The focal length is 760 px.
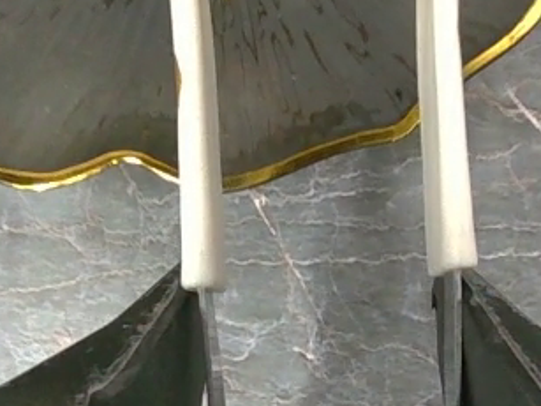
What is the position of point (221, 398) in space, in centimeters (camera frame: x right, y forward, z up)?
(-1.3, 20.6, -5.2)

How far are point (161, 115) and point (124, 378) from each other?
0.346 feet

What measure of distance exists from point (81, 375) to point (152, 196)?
0.13 m

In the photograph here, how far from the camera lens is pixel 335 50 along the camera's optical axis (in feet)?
0.62

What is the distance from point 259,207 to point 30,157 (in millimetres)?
62

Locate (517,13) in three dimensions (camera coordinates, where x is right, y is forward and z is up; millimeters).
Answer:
(58, 174, 45)

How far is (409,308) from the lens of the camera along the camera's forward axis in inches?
8.03

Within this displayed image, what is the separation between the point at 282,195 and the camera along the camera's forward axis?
21.2 cm

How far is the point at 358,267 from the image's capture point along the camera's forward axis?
20.7cm

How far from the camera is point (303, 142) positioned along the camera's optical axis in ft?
0.58

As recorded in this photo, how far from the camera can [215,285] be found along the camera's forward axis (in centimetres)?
12.7

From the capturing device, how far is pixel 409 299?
0.670 feet

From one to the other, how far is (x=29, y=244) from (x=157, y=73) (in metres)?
0.06

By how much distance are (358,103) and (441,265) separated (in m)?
0.06

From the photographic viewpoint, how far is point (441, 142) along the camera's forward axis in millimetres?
121

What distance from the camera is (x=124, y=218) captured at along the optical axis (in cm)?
21.6

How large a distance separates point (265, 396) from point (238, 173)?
65 millimetres

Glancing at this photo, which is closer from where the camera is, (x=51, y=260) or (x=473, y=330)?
(x=473, y=330)

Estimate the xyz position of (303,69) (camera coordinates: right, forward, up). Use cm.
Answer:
(0.9, 18.7, 3.3)
